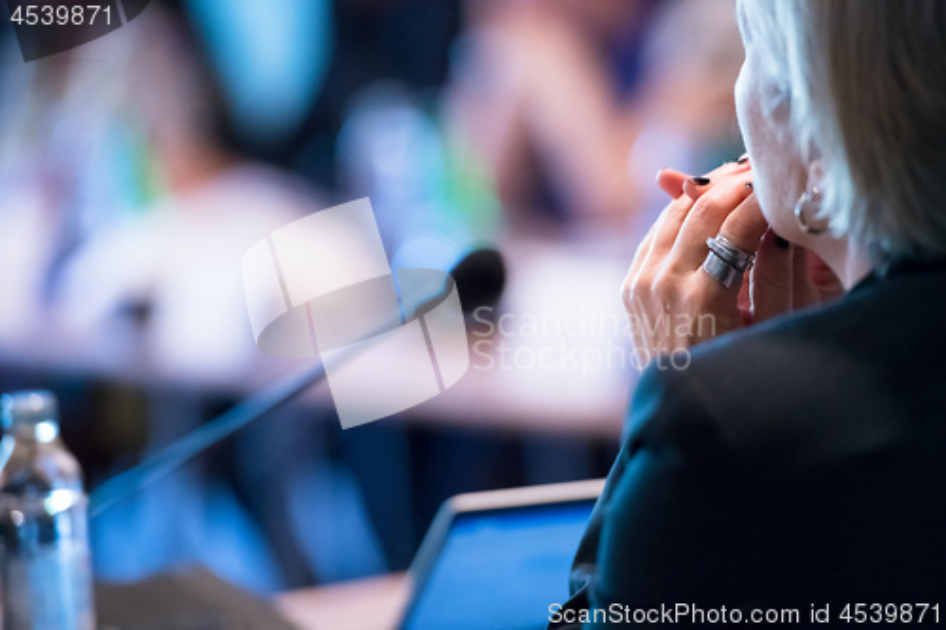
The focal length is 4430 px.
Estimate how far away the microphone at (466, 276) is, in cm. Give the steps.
Edge pixels: (91, 493), (504, 273)
Real span parallel to the image plane ≈ 24.0 cm
Apparent span = √((504 − 91)² + (493 − 273)²) = 468 px
Distance from the camera = focal length × real span ÷ apparent span = 4430 × 24.0 ÷ 468 = 227.2 cm
